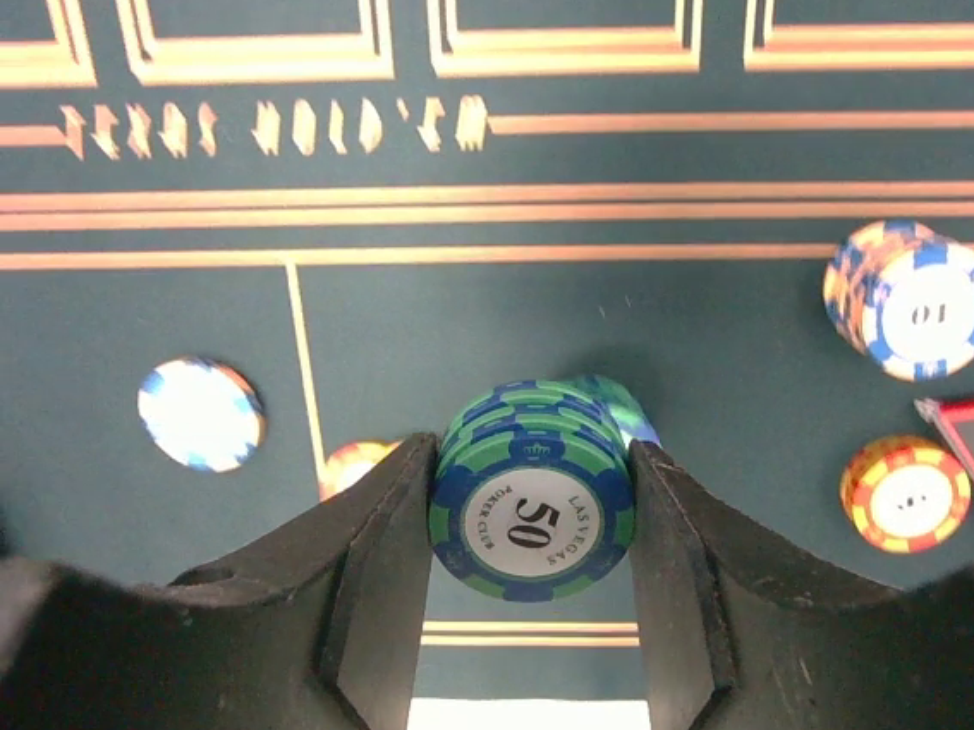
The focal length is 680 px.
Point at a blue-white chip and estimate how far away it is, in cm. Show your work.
Pixel: (200, 409)
Edge pixels: (157, 369), (246, 459)
Apparent span = sqrt((246 - 157)^2 + (459 - 369)^2) = 127 px
Real span: about 4.3 cm
Distance = focal length * real span / apparent span = 680 * 4.3 / 127 = 23.0 cm
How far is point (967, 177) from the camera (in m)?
0.207
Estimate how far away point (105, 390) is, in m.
0.239
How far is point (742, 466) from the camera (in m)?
0.243
